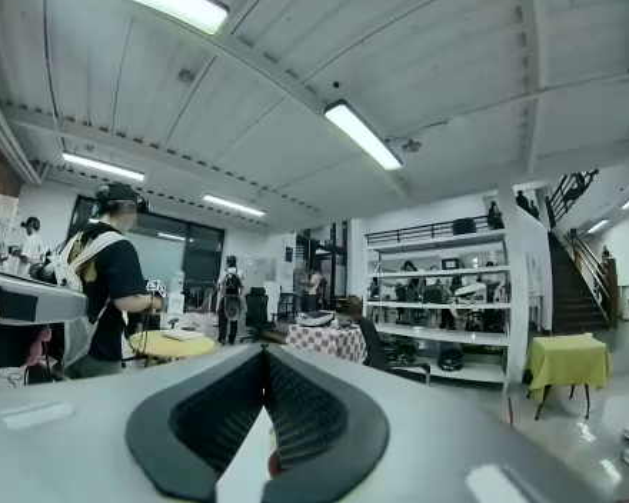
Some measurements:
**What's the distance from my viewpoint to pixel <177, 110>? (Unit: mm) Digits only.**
1853

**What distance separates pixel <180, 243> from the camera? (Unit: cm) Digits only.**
469.4

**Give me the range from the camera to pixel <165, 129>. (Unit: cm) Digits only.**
209.3

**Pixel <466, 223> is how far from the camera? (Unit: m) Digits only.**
2.817

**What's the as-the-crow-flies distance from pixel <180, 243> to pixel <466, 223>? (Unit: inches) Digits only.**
225.9

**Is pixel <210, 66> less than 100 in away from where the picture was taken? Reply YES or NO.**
YES.

